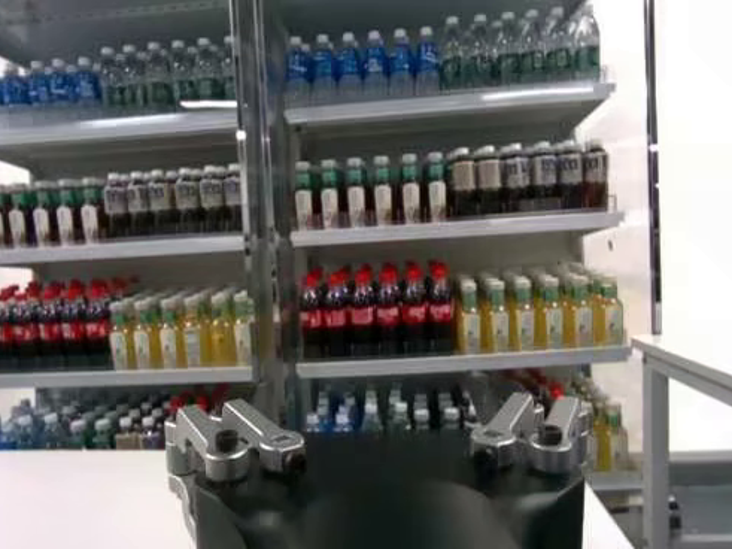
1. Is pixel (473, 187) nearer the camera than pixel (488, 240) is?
yep
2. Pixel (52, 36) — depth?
1.53 meters
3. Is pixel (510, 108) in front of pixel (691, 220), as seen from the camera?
yep
